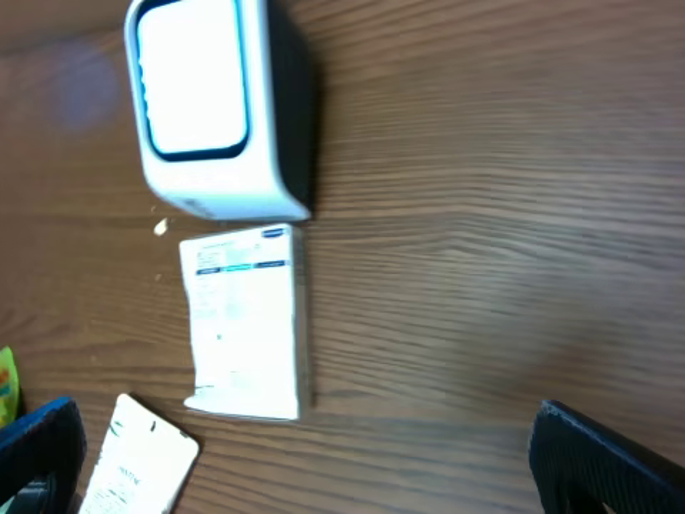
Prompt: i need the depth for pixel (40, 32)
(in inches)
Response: Roughly 16.3 inches.

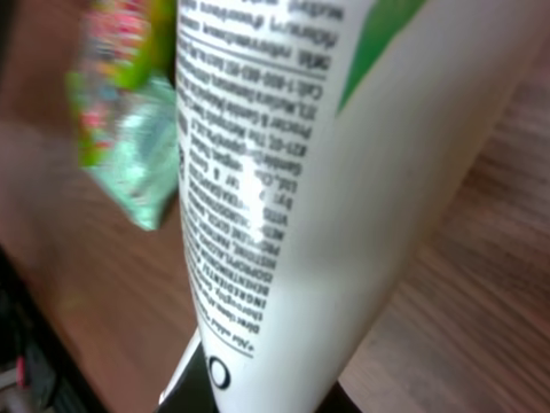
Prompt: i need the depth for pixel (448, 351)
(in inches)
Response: Roughly 8.8 inches.

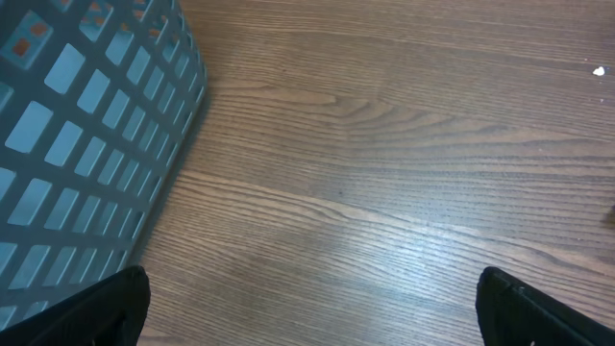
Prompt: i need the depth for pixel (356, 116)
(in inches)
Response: Roughly 13.9 inches.

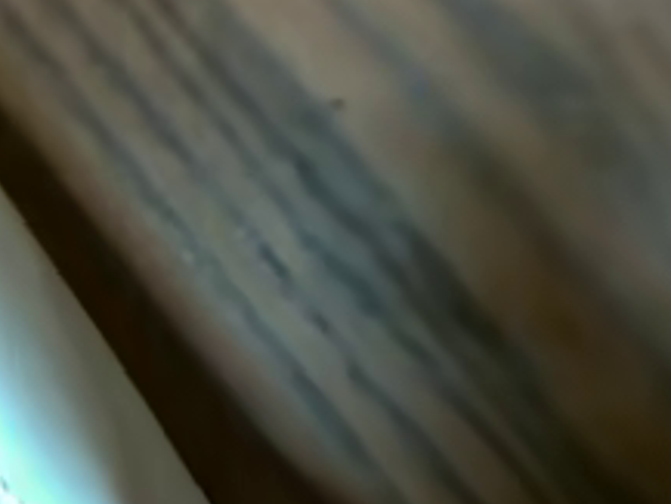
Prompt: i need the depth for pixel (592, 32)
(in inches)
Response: Roughly 4.6 inches.

